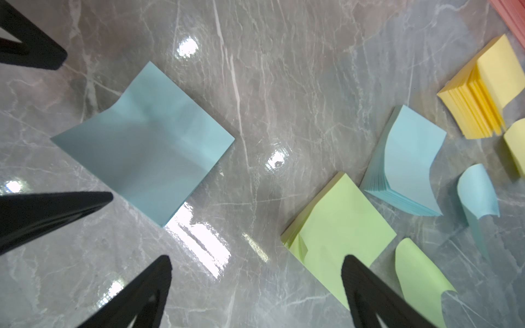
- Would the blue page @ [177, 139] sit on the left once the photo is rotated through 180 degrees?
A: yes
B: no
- B
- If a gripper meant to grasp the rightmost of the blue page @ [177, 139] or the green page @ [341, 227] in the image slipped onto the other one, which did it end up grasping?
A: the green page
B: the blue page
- B
